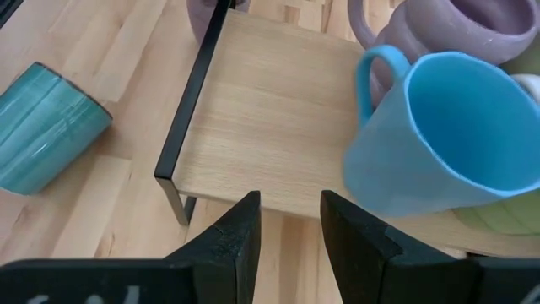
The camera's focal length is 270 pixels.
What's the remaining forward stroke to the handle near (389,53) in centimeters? 9.2 centimeters.
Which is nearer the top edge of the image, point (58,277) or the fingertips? The fingertips.
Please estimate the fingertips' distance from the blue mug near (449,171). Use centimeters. 8.0 centimeters.
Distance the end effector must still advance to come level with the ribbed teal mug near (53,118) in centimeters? 16.9 centimeters.
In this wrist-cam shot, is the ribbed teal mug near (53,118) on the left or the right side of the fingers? Left.
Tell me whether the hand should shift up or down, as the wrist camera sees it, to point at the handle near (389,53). Up.
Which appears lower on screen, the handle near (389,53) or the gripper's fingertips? The gripper's fingertips.
